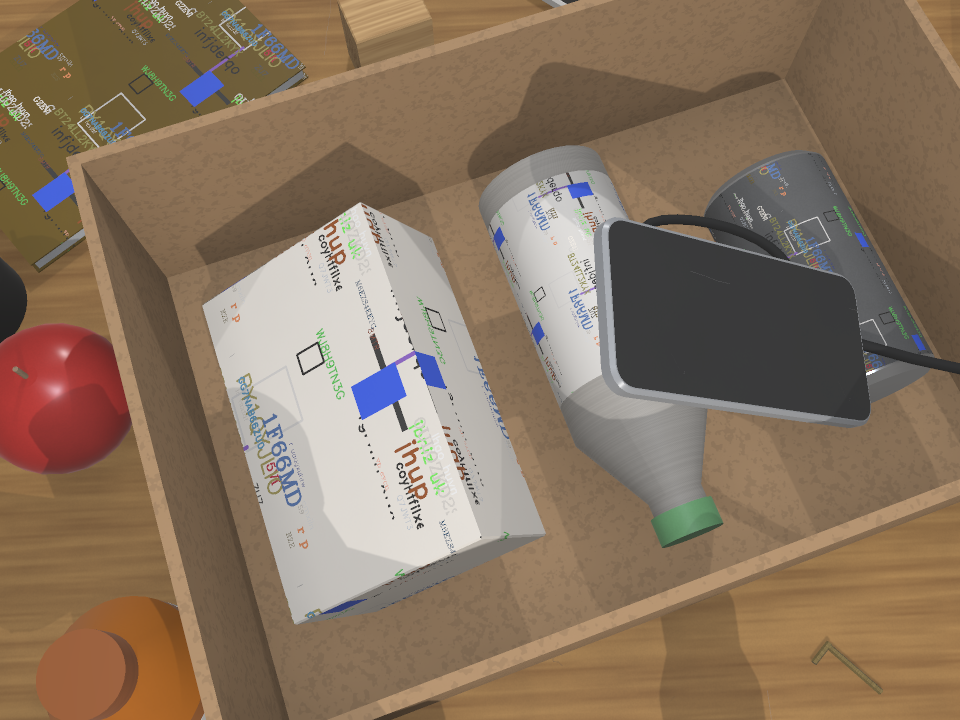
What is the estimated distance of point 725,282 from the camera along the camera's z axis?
0.388 metres

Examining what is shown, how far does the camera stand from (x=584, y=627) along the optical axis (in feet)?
1.132

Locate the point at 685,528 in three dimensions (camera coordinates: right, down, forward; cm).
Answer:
(9.1, 7.4, 42.5)

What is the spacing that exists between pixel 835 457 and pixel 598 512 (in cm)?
12.4

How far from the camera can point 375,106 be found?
44.7 centimetres

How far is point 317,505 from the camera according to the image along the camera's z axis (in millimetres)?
410

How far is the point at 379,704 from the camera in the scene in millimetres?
337

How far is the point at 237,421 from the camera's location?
1.432 ft

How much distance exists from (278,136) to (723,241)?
224 mm

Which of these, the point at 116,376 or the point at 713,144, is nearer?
the point at 116,376

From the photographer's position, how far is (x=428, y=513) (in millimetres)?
384

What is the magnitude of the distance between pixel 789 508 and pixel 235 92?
1.243 feet

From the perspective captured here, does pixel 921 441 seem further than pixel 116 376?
Yes

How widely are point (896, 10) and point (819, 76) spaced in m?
0.081

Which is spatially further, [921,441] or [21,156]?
[21,156]

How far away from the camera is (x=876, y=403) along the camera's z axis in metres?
0.494

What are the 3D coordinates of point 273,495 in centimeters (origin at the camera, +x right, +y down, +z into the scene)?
(-9.0, 5.9, 42.1)

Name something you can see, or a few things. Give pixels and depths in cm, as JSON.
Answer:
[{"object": "phone", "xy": [726, 328], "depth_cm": 38.1}, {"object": "hex key", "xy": [847, 663], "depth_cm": 45.2}]
